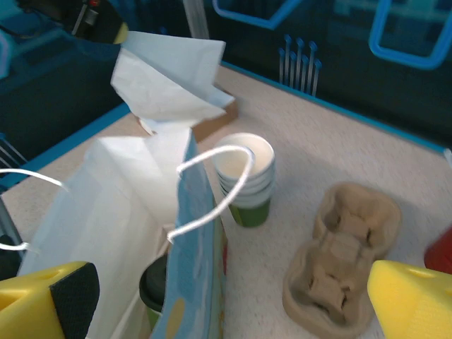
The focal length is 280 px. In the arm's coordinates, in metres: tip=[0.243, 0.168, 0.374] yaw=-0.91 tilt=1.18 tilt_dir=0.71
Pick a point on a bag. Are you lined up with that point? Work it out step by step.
Bag: at (111, 219)
Going straight down, the gripper lands: below the picture
Error right in the picture ~ -0.172 m
Error up in the picture ~ 0.149 m
Picture right, in the arm's axes = (cos(yaw), sin(yaw)) = (cos(-0.91), sin(-0.91)) = (0.614, -0.790)
Picture up, in the arm's axes = (-sin(yaw), cos(yaw)) = (0.790, 0.614)
Move = error right * picture right + error up * picture up = -0.172 * (0.614, -0.790) + 0.149 * (0.790, 0.614) = (0.012, 0.227) m
Target = tip + move = (0.243, 0.168) + (0.012, 0.227) = (0.255, 0.395) m
Length of the move = sqrt(0.012**2 + 0.227**2) = 0.227 m
Lined up (within 0.02 m)? 0.227 >= 0.02, so no
